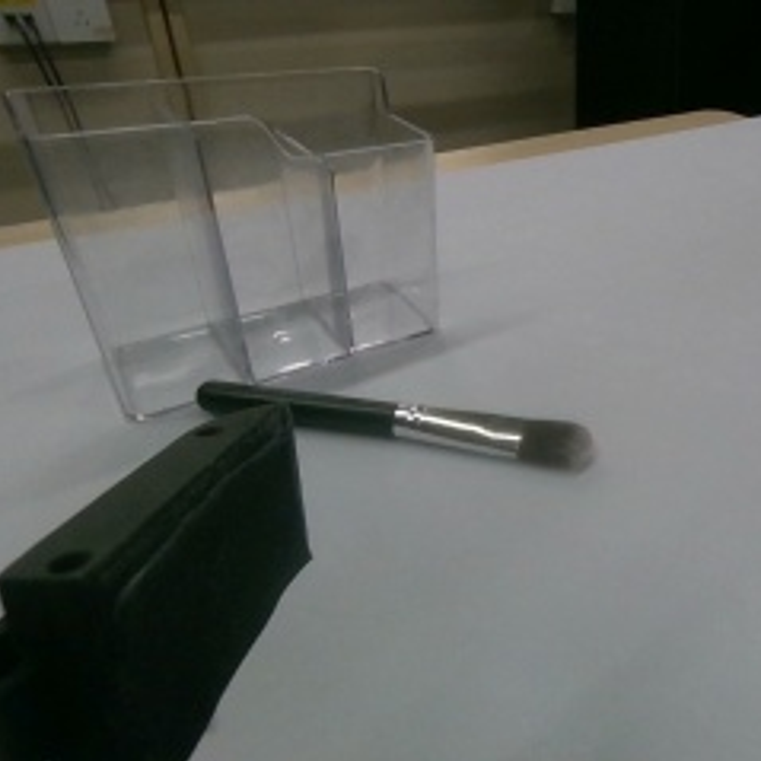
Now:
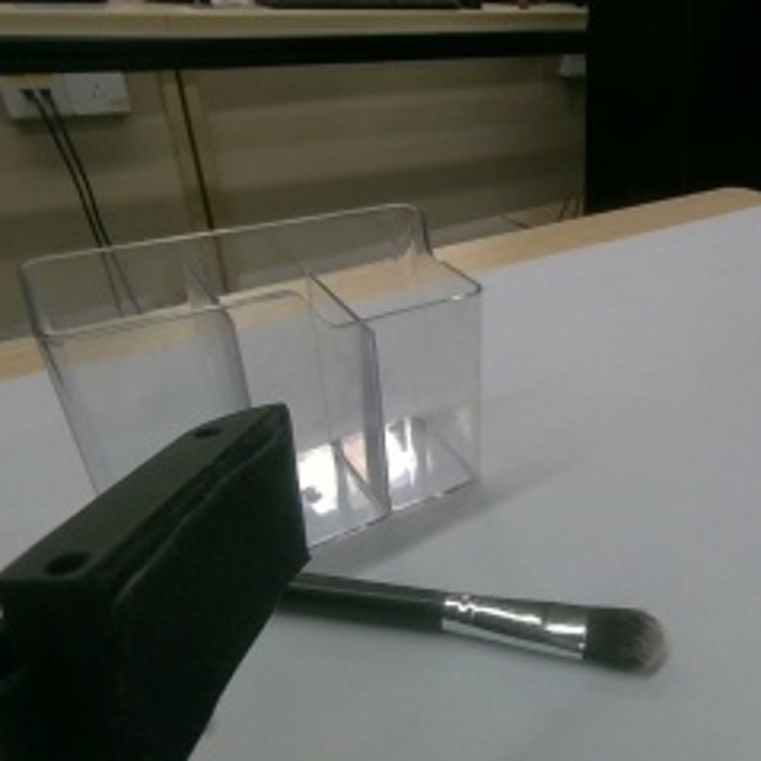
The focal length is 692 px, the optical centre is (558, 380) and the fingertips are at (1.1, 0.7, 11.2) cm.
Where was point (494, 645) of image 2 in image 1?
[439, 448]
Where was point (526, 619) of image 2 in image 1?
[469, 427]
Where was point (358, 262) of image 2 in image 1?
[321, 123]
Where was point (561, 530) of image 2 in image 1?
[509, 368]
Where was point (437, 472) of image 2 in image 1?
[398, 322]
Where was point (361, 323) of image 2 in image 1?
[321, 161]
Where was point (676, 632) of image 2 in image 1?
[605, 441]
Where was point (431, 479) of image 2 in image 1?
[392, 327]
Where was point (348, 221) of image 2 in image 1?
[314, 82]
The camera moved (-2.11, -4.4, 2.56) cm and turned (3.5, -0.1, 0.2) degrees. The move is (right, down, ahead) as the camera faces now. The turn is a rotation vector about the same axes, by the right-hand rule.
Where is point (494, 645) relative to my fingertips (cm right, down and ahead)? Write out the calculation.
Match in image 1: (439, 448)
Lens distortion: small
With the camera's turn undone = (439, 448) rotated by (-3.5, 0.1, -0.2) degrees = (440, 491)
Parallax in y = 491 - 645 = -154 px
Pixels from centre = 491 - 380 = 111 px
Depth = (focal length * move down - pixels from centre * move ahead) / parallax = (692 * (-4.4) - 111 * 2.56) / (-154) = (-3044.8 - 284.16) / (-154) = -3328.96 / (-154) = 21.6 cm
Right of the camera = (x - centre x) * depth / focal length = (494 - 558) * 21.6 / 692 = -2.0 cm
Down from the camera = (y - centre y) * depth / focal length = (645 - 380) * 21.6 / 692 = 8.3 cm
Offset = (right, down, depth) - fingertips = (-2.0, 8.3, 21.6) - (1.1, 0.7, 11.2) = (-3.1, 7.6, 10.4) cm
Between the fingers? no
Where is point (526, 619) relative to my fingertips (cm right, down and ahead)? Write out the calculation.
Match in image 1: (469, 427)
Lens distortion: small
With the camera's turn undone = (469, 427) rotated by (-3.5, 0.1, -0.2) degrees = (470, 470)
Parallax in y = 470 - 619 = -149 px
Pixels from centre = 470 - 380 = 90 px
Depth = (focal length * move down - pixels from centre * move ahead) / parallax = (692 * (-4.4) - 90 * 2.56) / (-149) = (-3044.8 - 230.4) / (-149) = -3275.2 / (-149) = 22.0 cm
Right of the camera = (x - centre x) * depth / focal length = (526 - 558) * 22.0 / 692 = -1.0 cm
Down from the camera = (y - centre y) * depth / focal length = (619 - 380) * 22.0 / 692 = 7.6 cm
Offset = (right, down, depth) - fingertips = (-1.0, 7.6, 22.0) - (1.1, 0.7, 11.2) = (-2.1, 6.9, 10.8) cm
Between the fingers? no
